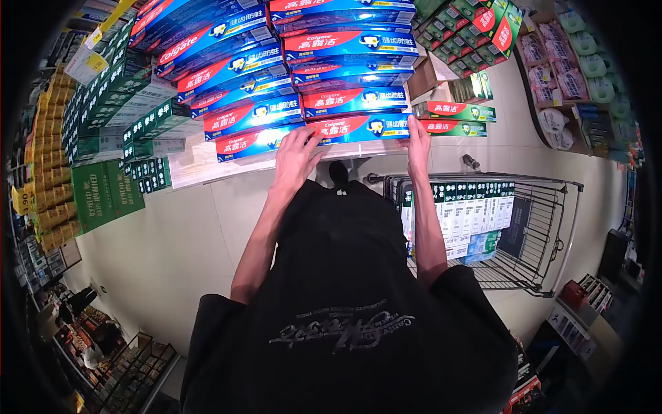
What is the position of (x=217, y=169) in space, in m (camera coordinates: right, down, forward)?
(-0.336, -0.138, 0.571)

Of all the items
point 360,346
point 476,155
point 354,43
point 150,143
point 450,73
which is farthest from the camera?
point 476,155

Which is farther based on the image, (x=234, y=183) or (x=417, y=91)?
(x=234, y=183)

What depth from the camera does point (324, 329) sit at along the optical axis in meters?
0.213

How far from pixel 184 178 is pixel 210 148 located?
15.1 centimetres

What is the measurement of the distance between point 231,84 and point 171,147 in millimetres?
345

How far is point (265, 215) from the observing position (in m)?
0.406

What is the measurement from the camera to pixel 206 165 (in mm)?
573

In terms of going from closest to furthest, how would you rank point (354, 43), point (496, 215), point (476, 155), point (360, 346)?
point (360, 346), point (354, 43), point (496, 215), point (476, 155)

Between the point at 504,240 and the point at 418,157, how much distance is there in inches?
32.22

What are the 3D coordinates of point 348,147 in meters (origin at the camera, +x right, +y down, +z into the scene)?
(0.053, -0.179, 0.540)

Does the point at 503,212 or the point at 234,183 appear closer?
the point at 503,212

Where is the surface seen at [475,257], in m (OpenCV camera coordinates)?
(0.693, 0.199, 0.808)

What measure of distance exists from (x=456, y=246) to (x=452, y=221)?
158 millimetres

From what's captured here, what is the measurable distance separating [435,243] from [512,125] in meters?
1.805

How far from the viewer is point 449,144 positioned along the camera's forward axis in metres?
1.300

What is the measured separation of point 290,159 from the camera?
1.294ft

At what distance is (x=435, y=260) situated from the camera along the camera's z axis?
1.272 feet

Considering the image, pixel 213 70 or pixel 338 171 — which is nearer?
pixel 213 70

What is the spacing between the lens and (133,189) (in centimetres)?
144.8

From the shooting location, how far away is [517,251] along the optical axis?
693 millimetres

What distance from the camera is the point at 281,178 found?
414mm

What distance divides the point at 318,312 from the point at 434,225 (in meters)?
0.301
